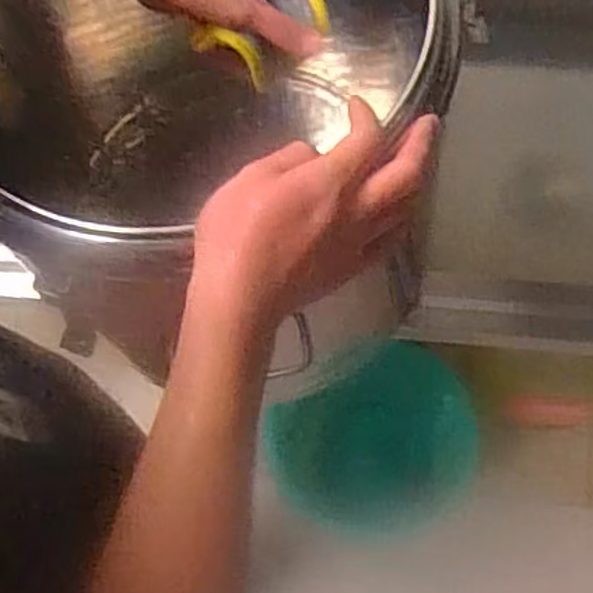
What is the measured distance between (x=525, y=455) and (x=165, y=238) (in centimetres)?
125.9

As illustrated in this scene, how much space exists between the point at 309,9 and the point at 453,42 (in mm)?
138

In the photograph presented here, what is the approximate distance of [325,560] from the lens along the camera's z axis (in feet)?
5.334

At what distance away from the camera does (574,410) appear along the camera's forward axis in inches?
53.63

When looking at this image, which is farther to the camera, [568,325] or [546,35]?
[546,35]

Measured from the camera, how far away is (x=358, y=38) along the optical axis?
86.2 centimetres

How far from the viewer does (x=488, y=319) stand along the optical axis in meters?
0.876

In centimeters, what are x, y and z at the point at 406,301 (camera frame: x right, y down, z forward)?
(11.8, 0.5, 86.9)

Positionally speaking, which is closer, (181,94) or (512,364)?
(181,94)

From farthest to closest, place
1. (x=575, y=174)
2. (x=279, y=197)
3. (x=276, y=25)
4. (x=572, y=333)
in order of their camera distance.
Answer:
(x=575, y=174) > (x=572, y=333) > (x=276, y=25) > (x=279, y=197)

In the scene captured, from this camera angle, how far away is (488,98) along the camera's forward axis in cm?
110.8

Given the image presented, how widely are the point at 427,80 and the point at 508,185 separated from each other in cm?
58.1

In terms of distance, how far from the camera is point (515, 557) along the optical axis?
1569 millimetres

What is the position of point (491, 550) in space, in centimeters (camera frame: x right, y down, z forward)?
(38.2, 49.6, 158.0)

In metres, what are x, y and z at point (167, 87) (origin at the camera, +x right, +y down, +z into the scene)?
(-0.142, -0.232, 0.911)

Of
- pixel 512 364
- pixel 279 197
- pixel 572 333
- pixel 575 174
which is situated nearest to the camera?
pixel 279 197

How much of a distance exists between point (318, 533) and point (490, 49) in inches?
38.61

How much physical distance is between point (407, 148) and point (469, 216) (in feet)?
1.917

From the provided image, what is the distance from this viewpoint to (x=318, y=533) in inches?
63.69

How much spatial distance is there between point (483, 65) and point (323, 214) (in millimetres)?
750

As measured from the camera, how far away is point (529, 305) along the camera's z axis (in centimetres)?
87.1

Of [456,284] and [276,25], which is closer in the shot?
[276,25]

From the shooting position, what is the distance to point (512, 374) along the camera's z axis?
52.74 inches
